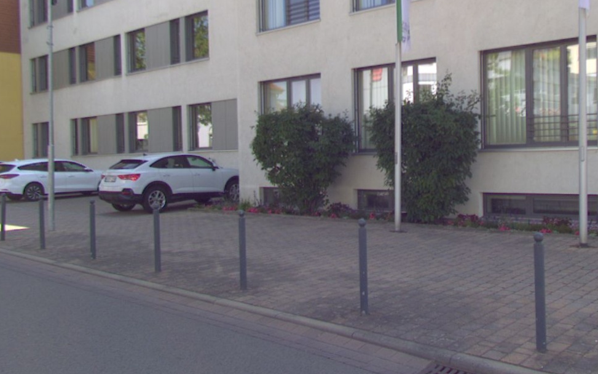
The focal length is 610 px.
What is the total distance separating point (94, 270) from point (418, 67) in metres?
7.97

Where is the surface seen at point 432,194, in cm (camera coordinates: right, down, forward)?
(252, 14, 1135)

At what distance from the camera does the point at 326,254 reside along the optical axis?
9.23m

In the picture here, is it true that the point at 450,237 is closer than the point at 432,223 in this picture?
Yes

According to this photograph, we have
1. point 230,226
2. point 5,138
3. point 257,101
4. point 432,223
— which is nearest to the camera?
point 432,223

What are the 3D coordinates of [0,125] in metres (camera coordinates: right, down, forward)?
(-15.27, -3.14, 33.18)

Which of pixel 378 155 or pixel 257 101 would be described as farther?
pixel 257 101

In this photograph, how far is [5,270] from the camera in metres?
9.44

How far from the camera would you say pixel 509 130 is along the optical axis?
1235 cm

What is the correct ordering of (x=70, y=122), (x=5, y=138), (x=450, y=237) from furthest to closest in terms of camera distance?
1. (x=5, y=138)
2. (x=70, y=122)
3. (x=450, y=237)

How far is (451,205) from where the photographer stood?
38.2 feet

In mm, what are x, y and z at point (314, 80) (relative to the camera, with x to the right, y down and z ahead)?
(437, -2651, 15578)

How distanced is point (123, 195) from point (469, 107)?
9.07 meters

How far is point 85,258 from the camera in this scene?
997 cm

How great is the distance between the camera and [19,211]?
1996 cm

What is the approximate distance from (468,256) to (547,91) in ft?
15.7

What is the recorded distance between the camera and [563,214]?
1107 centimetres

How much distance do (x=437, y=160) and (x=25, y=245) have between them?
7706mm

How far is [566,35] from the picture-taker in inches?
420

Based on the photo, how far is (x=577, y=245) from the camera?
866 cm

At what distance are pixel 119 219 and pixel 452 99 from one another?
901 centimetres

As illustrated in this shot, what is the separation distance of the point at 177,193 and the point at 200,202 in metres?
2.46

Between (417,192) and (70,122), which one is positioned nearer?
(417,192)
